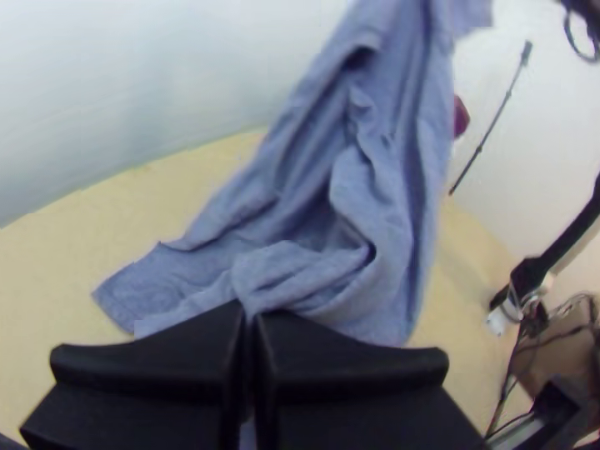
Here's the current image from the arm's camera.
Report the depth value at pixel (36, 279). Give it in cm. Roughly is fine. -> 26 centimetres.
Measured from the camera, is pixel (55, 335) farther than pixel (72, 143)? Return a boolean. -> False
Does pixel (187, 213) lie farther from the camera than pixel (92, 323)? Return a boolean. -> True
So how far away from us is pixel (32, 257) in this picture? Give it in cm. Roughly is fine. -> 28 centimetres.
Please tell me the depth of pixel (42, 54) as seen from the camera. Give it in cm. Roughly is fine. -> 27 centimetres.
